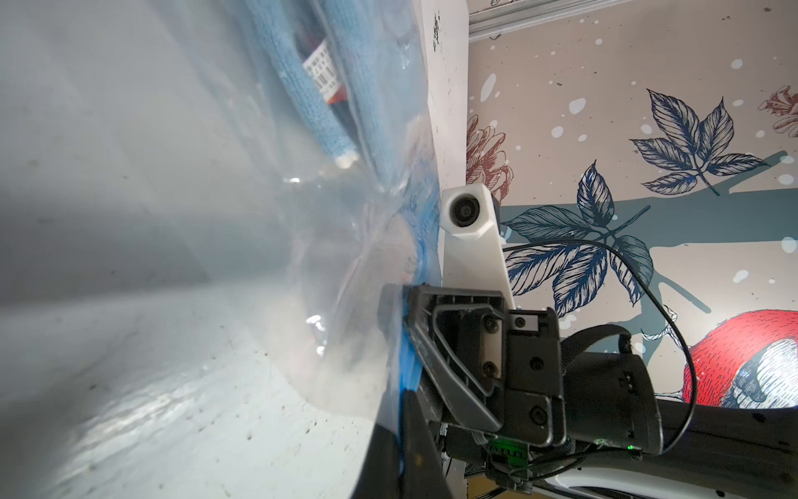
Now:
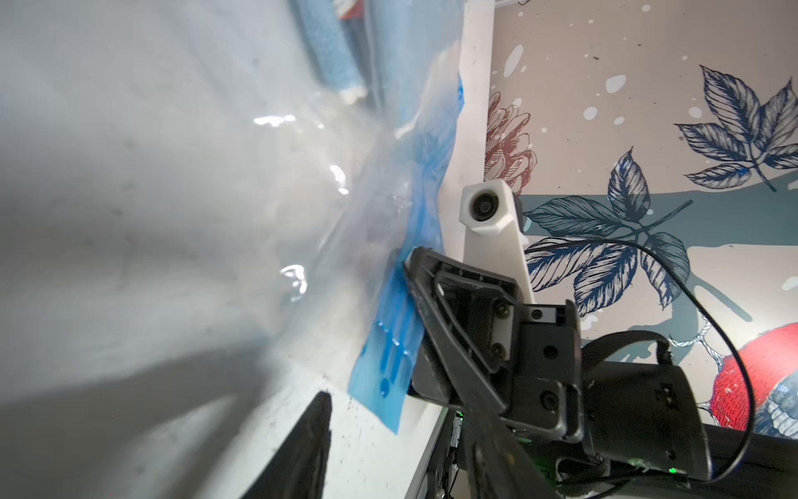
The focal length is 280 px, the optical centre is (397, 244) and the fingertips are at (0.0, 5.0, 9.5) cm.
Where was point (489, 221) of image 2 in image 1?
[470, 226]
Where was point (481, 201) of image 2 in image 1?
[461, 205]
